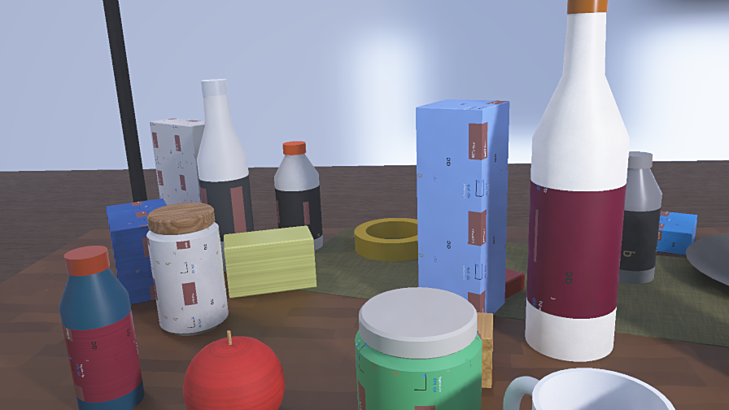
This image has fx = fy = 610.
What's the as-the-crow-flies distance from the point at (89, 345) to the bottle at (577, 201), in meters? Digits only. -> 0.388
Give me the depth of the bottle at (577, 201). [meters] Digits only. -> 0.478
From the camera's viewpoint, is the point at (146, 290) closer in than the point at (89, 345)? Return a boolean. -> false
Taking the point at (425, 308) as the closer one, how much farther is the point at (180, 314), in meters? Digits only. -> 0.186
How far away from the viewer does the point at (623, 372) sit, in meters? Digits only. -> 0.498
